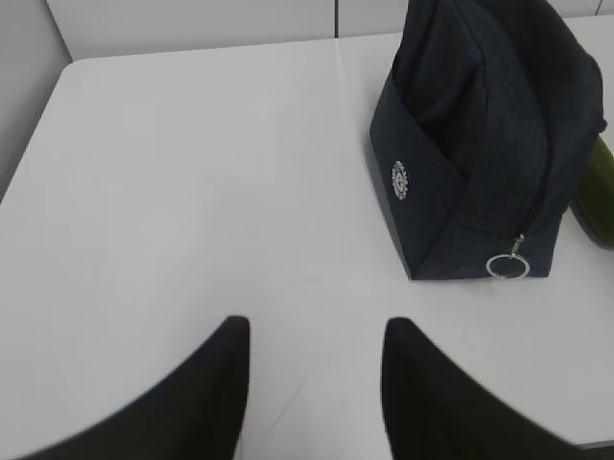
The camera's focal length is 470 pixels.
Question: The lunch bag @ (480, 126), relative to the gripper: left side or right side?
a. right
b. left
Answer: a

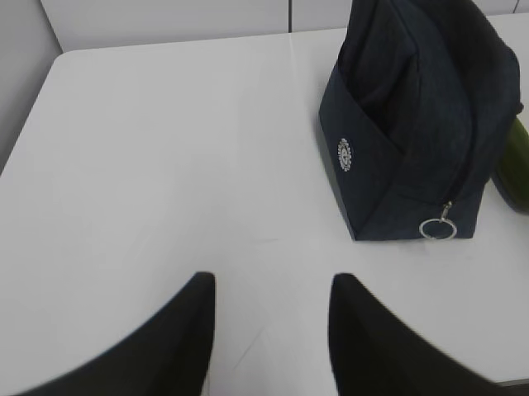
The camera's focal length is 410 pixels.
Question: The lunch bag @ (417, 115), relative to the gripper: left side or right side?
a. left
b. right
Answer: b

